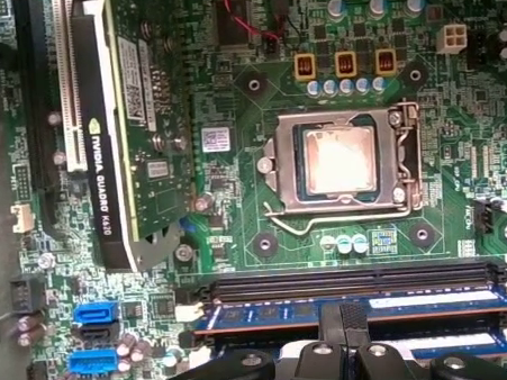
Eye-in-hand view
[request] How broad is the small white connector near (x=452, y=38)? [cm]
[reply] About 1.3 cm.
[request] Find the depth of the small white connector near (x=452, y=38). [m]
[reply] About 0.195 m.
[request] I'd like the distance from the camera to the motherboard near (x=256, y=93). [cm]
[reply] About 20.7 cm.
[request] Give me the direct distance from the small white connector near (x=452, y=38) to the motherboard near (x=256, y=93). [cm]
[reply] About 9.1 cm.
